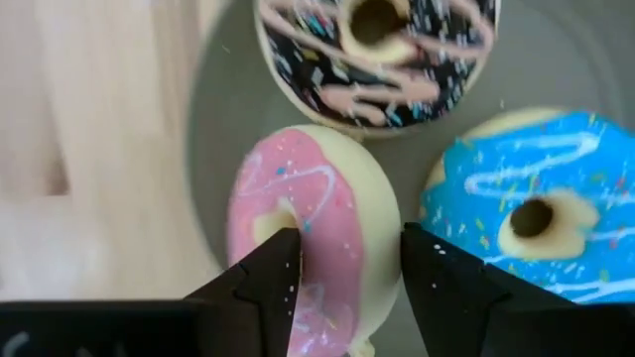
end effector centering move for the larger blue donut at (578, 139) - 3.0 inches to the right and 1.2 inches up
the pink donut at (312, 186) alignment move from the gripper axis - 0.5 inches to the left and 0.7 inches up
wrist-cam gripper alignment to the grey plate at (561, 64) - 3.3 inches to the right and 2.1 inches up
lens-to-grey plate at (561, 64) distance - 4.8 inches
